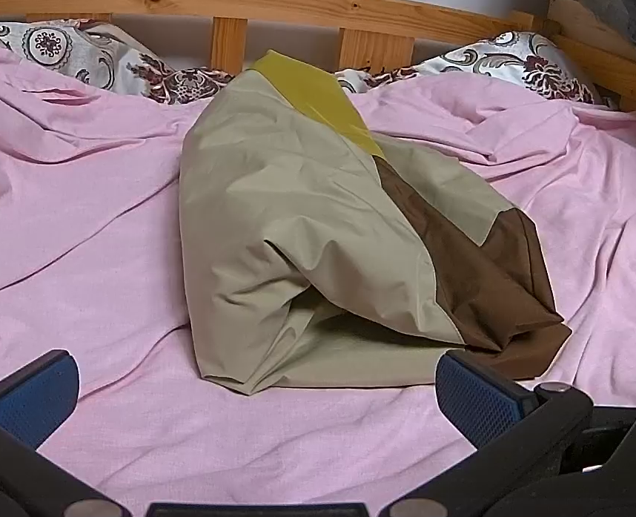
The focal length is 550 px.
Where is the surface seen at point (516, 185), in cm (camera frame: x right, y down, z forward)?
(22.3, -7.8, 59.2)

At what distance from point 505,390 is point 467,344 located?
0.260 meters

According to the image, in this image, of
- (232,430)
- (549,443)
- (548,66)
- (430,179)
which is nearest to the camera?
(549,443)

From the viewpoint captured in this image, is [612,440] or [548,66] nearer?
[612,440]

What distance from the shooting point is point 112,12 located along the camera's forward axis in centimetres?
64.9

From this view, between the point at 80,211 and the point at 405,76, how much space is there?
0.499 metres

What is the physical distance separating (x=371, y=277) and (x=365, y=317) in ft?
0.107

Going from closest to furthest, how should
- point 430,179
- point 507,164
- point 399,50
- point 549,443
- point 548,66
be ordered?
1. point 549,443
2. point 430,179
3. point 507,164
4. point 548,66
5. point 399,50

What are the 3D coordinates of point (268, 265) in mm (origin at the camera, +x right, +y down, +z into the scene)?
(-27, 4, 301)

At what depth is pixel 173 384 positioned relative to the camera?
12.45 inches

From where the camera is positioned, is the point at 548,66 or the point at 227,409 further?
the point at 548,66

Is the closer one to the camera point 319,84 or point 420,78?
point 319,84

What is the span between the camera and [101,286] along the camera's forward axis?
379 millimetres

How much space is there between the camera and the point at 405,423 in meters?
0.319

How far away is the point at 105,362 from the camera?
12.45 inches

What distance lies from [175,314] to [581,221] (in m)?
0.418

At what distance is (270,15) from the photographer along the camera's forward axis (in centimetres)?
71.9

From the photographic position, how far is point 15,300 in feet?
1.106

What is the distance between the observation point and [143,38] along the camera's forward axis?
27.46 inches

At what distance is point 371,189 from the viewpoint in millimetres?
378

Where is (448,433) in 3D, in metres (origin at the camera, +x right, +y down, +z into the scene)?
(0.079, 0.104, 0.315)

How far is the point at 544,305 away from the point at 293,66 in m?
0.321

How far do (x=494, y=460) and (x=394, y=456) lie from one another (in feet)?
0.780
